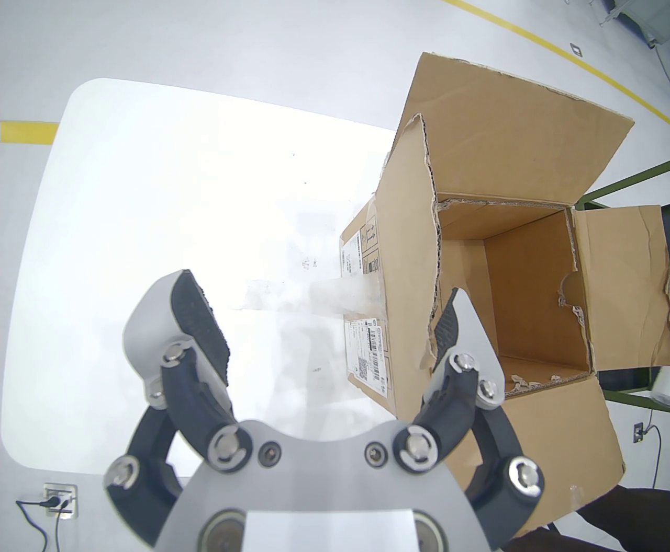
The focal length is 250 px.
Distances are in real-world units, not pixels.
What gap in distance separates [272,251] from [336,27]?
504mm

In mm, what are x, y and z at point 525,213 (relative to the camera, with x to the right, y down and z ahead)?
(294, -96, 355)

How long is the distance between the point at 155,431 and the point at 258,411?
319 millimetres

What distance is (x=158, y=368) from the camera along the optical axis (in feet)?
0.259

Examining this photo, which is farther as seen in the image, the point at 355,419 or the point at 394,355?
the point at 355,419

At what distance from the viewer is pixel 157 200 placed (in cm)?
36.5

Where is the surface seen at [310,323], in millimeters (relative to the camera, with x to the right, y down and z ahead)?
(-25, 71, 392)

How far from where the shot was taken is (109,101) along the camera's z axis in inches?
14.45

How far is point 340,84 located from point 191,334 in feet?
1.819

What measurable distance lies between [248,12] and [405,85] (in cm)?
34.5

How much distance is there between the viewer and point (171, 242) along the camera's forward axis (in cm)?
36.2

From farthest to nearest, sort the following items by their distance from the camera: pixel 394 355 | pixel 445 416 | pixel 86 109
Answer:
pixel 86 109, pixel 394 355, pixel 445 416

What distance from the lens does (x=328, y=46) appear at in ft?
1.573

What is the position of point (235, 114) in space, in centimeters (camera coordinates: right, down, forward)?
(-15.2, -27.7, 41.0)

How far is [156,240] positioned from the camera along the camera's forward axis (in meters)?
0.357

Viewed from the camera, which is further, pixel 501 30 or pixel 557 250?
pixel 501 30

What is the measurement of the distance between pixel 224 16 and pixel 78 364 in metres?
0.646

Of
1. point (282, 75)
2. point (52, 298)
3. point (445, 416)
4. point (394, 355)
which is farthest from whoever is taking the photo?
point (282, 75)

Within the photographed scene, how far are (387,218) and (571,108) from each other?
222 mm

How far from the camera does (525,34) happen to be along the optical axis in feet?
2.129

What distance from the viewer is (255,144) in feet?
1.347

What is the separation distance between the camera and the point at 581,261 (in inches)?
13.01

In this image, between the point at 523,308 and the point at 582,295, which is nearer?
the point at 582,295
